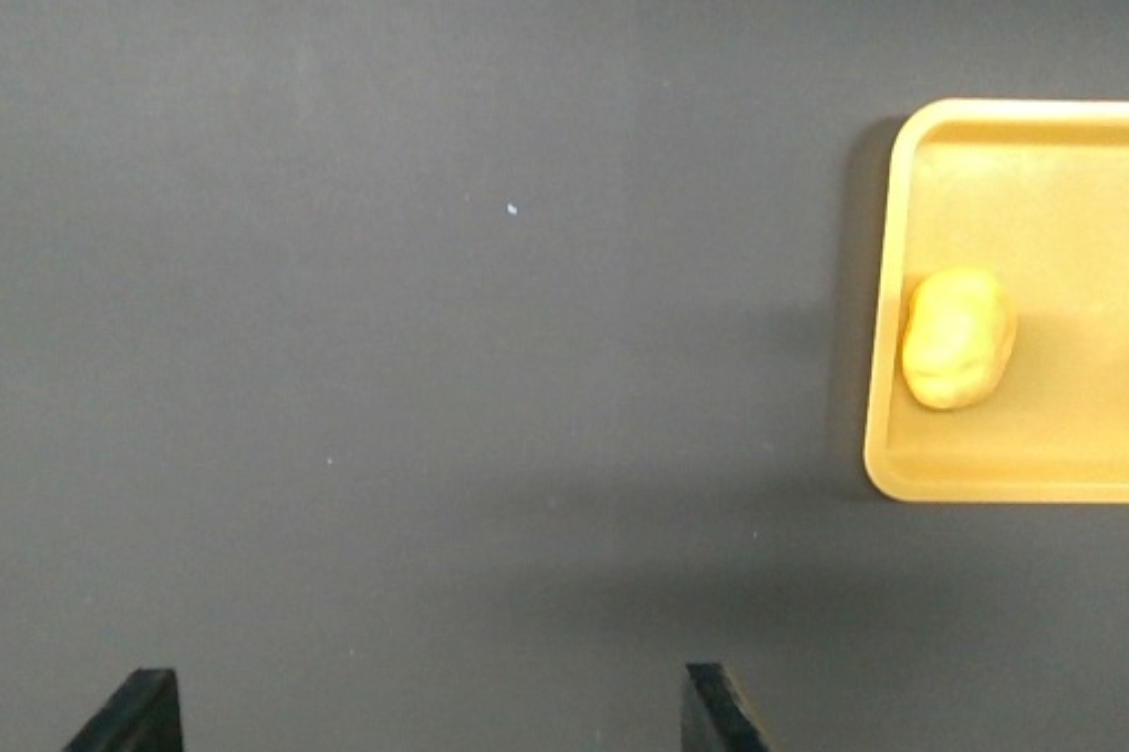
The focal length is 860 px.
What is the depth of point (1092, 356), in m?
0.589
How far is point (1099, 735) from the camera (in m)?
0.647
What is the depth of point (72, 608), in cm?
62.5
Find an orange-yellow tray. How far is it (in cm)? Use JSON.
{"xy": [1065, 198], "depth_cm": 57.1}
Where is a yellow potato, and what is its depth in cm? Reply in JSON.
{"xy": [957, 349], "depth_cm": 54.2}
